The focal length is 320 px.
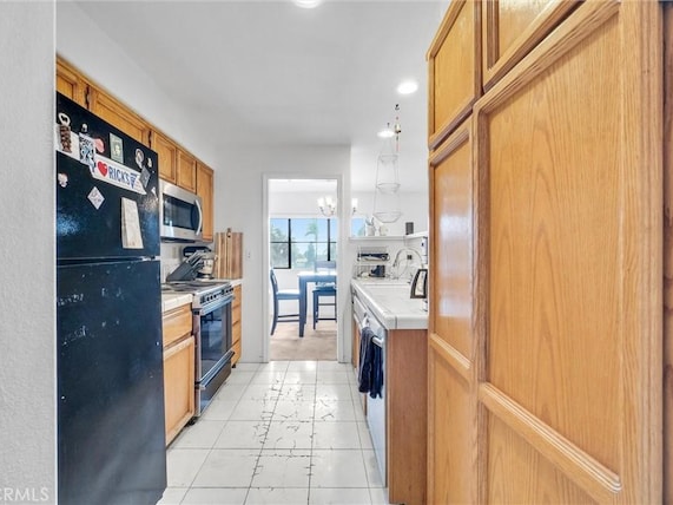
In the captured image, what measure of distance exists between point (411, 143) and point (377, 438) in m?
2.96

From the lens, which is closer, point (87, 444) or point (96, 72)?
point (87, 444)

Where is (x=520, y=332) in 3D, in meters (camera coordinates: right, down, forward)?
(0.40, 0.18, 0.73)

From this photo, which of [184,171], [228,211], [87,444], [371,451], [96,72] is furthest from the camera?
[228,211]

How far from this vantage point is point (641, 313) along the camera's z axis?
1.43 ft

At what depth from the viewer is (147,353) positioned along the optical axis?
1.42m

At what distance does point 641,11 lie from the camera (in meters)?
0.44

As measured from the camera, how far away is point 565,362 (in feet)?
1.96

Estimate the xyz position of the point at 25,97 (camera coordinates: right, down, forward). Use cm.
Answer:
(-61, -30, 61)

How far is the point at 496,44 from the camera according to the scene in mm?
819

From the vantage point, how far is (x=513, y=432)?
752mm

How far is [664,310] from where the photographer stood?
43cm

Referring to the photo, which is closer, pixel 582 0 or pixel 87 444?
pixel 582 0

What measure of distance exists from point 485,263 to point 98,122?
1.38 meters

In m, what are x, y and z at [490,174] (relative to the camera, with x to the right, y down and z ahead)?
(0.39, -0.20, 0.84)

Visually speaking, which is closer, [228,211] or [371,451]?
[371,451]

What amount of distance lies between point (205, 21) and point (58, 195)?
123 cm

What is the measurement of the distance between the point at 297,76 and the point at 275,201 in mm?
4199

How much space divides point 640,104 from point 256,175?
344 cm

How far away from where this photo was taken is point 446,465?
3.76ft

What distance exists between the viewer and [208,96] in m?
2.45

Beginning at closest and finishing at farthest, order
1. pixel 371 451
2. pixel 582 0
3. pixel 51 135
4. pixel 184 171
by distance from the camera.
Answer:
pixel 582 0 → pixel 51 135 → pixel 371 451 → pixel 184 171

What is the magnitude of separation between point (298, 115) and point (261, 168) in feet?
3.17
